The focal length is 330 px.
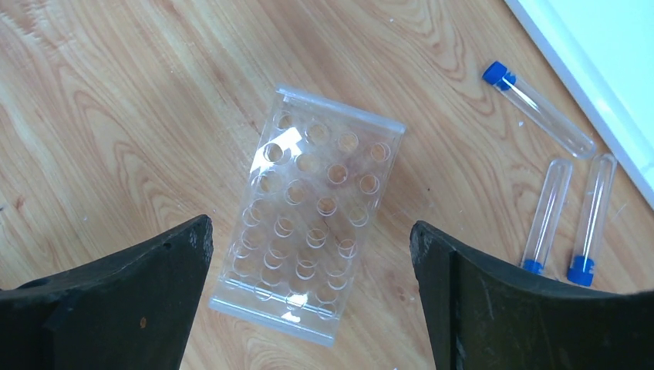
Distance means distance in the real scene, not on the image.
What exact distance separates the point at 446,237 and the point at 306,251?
12.1cm

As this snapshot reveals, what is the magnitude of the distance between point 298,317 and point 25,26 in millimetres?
264

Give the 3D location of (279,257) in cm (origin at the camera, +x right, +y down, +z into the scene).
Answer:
(-2.9, 5.0, 22.0)

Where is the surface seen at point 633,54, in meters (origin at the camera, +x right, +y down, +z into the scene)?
(0.194, -0.081, 0.206)

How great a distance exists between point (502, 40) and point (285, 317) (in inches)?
9.06

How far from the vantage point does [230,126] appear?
0.22 m

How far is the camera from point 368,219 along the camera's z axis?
0.22 meters

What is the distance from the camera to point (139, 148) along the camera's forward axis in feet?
0.72

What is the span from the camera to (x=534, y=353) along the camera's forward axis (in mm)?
63

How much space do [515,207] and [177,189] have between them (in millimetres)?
223

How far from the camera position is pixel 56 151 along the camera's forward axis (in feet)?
0.72

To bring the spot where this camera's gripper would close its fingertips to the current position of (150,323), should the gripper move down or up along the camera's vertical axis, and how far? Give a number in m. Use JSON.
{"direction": "down", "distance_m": 0.023}

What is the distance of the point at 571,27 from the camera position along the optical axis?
20.4 centimetres

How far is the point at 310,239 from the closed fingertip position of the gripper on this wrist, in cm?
7.3

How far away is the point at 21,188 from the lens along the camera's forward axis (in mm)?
221

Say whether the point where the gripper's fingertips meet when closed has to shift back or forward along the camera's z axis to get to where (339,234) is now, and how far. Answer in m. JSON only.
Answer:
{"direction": "forward", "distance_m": 0.069}

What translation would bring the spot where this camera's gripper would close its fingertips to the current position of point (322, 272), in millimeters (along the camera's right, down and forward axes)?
(5, 41, 71)

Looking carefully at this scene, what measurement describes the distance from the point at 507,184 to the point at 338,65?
5.27 inches

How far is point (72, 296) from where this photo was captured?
6.6 cm

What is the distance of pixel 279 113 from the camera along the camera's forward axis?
21.6 cm

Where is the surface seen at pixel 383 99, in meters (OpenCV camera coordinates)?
(0.039, -0.054, 0.214)

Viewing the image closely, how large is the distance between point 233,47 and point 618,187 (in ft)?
0.87
